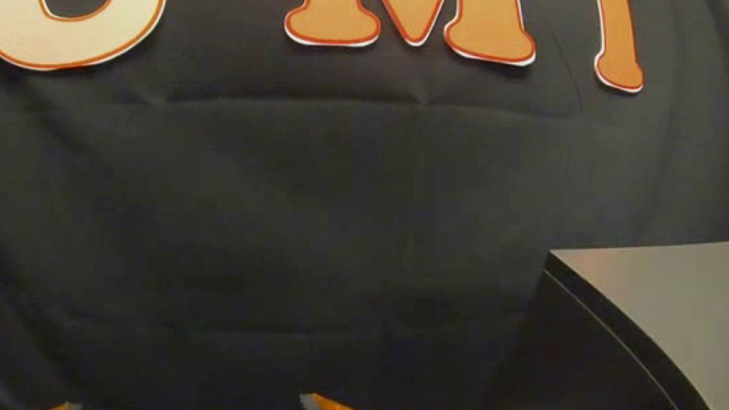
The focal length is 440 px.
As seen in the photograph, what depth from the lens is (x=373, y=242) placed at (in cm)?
61.5

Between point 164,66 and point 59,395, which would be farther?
point 59,395

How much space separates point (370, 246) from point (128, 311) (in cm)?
38.4

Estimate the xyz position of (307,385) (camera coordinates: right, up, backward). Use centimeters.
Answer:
(-7.8, -34.9, -68.8)

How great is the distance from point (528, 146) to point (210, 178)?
46.0cm

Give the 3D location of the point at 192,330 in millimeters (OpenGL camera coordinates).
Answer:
(-255, -223, -609)

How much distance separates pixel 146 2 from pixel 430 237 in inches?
20.52

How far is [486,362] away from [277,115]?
0.61 meters

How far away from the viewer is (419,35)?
53.3 cm

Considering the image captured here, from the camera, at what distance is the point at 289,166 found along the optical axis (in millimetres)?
554

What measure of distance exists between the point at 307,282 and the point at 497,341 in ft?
1.25

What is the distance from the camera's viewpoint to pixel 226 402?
67.3 centimetres

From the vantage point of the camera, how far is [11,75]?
0.43 meters

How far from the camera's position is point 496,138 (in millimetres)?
606

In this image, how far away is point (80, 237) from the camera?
1.725 feet

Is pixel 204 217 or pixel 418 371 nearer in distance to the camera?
pixel 204 217

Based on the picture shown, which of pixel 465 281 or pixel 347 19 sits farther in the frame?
pixel 465 281

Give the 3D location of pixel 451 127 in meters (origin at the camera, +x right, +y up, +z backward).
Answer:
(0.125, 0.118, -0.586)

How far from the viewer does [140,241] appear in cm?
54.6

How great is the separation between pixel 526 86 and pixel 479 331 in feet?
1.47

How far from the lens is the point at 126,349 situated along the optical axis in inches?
23.61
